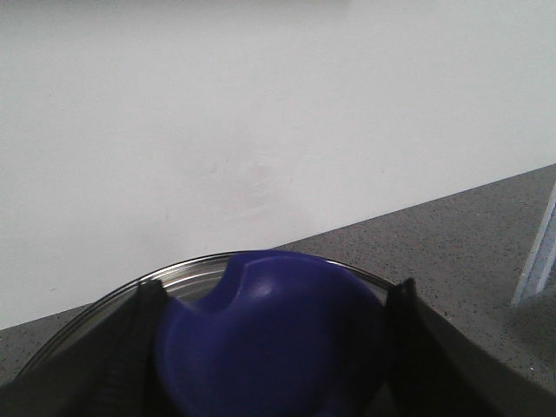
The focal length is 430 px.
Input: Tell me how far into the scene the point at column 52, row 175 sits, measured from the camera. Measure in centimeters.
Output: 32.4 cm.
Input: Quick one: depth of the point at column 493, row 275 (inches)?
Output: 16.8 in.
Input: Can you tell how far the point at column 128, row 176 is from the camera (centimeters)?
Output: 35.0 cm.
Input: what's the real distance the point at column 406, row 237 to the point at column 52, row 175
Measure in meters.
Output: 0.353 m.
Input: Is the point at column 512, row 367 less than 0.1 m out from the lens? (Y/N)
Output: N.
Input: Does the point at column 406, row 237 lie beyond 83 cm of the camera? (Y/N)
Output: N.
